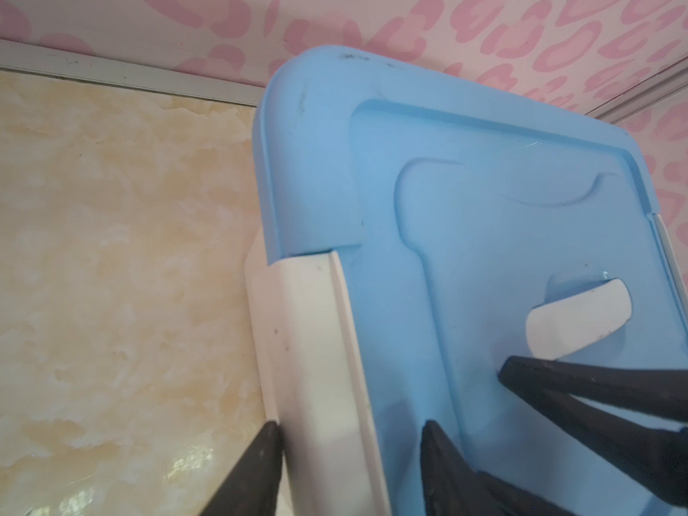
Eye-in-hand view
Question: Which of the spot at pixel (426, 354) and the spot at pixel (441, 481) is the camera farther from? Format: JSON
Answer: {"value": "spot at pixel (426, 354)"}

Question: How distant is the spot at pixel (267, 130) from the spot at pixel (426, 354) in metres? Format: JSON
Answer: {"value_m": 0.086}

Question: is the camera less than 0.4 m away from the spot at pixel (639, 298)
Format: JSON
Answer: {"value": true}

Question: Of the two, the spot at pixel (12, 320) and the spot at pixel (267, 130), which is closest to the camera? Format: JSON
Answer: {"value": "spot at pixel (267, 130)"}

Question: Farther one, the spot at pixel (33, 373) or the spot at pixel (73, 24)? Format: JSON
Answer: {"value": "spot at pixel (73, 24)"}

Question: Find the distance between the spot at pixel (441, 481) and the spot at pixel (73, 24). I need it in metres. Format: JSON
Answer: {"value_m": 0.346}

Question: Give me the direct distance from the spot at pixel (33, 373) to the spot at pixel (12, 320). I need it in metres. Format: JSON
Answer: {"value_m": 0.032}

